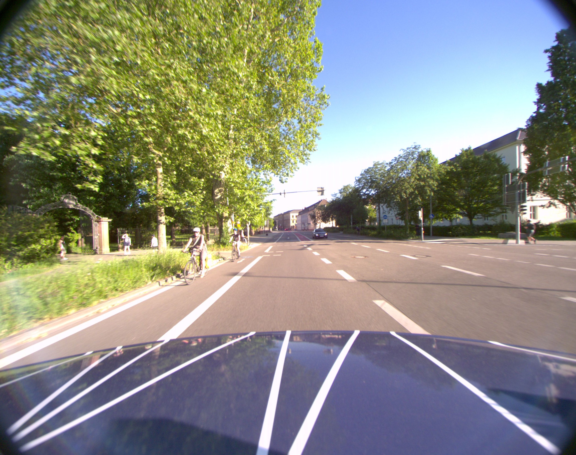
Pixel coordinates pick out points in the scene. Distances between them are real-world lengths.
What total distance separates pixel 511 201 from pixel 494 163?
1022 centimetres

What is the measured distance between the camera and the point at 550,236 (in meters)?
19.9

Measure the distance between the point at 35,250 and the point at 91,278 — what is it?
10201 millimetres

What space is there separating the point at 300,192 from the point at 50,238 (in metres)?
18.5

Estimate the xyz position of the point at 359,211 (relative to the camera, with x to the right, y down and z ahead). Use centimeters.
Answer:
(1358, -358, 3894)

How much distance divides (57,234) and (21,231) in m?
1.58

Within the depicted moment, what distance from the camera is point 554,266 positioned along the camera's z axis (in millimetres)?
7668

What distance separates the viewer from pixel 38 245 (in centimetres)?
1157

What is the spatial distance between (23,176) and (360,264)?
39.8 meters

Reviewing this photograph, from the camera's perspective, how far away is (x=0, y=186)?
27.9 metres

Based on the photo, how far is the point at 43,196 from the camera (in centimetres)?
2078

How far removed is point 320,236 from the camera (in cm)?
2734

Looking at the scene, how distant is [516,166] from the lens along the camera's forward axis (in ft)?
97.2

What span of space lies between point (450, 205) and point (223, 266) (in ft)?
98.2

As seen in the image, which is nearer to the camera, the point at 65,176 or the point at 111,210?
the point at 65,176

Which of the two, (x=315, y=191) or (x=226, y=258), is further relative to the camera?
(x=315, y=191)

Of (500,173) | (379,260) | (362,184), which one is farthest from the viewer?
(362,184)

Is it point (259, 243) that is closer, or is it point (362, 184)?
point (259, 243)

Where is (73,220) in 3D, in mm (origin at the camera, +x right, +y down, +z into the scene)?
(-24224, -1047, 22663)

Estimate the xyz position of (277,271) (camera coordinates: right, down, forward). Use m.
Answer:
(-0.46, 1.68, 8.10)

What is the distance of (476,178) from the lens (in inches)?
950

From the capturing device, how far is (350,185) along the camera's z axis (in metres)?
45.2

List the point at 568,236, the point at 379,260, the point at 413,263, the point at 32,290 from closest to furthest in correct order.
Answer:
the point at 32,290, the point at 413,263, the point at 379,260, the point at 568,236
